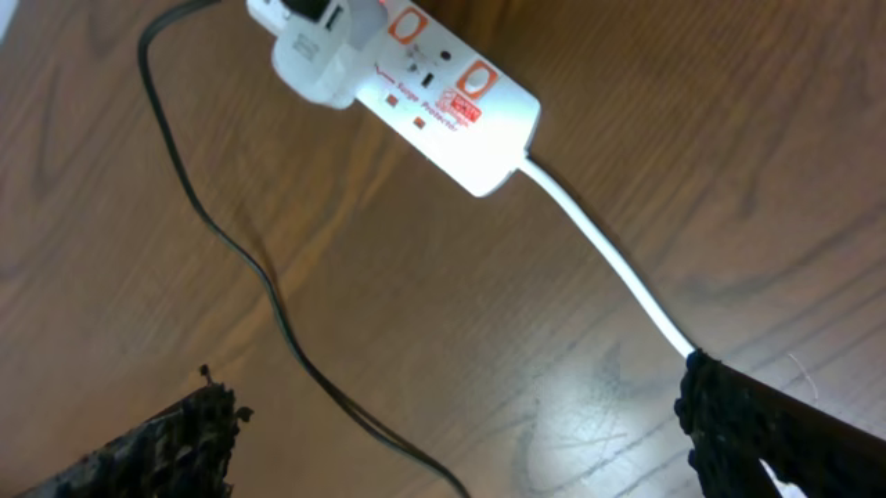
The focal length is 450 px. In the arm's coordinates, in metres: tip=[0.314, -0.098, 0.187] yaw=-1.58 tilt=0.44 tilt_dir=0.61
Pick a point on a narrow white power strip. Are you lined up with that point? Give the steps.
Narrow white power strip: pixel (438, 91)
Where the gripper would land: (524, 281)
Offset right in the image ~ -0.048 m
Offset up in the image ~ 0.114 m
Image right, in the arm's axes = (cos(yaw), sin(yaw)) = (cos(-1.58), sin(-1.58)) = (-0.009, -1.000)
Image up, in the arm's axes = (-sin(yaw), cos(yaw)) = (1.000, -0.009)
Move = offset right * image right + offset up * image up = -0.048 * (-0.009, -1.000) + 0.114 * (1.000, -0.009) = (0.114, 0.047) m
Goal = tip + move = (0.314, -0.098) + (0.114, 0.047) = (0.428, -0.051) m
Distance to move = sqrt(0.114**2 + 0.047**2) = 0.123 m
Lined up (within 0.02 m)? 0.123 >= 0.02, so no
